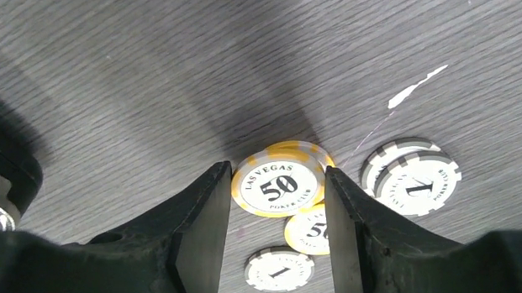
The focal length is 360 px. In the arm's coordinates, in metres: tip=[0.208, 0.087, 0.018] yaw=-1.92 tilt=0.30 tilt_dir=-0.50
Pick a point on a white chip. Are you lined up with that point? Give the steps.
White chip: at (280, 269)
Spot straight below the gripper: (276, 174)
Error right in the picture ~ 0.002 m
Error up in the picture ~ -0.078 m
Picture right, in the arm's axes = (cos(yaw), sin(yaw)) = (cos(-1.92), sin(-1.92)) = (-0.342, -0.940)
Picture up, in the arm's axes = (-sin(yaw), cos(yaw)) = (0.940, -0.342)
Move = error right * picture right + error up * picture up = 0.002 * (-0.342, -0.940) + (-0.078) * (0.940, -0.342) = (-0.074, 0.025) m
Goal = tip + move = (0.208, 0.087) + (-0.074, 0.025) = (0.134, 0.112) m
Length of the move = sqrt((-0.074)**2 + 0.025**2) = 0.078 m
Lined up (within 0.02 m)? 0.078 >= 0.02, so no
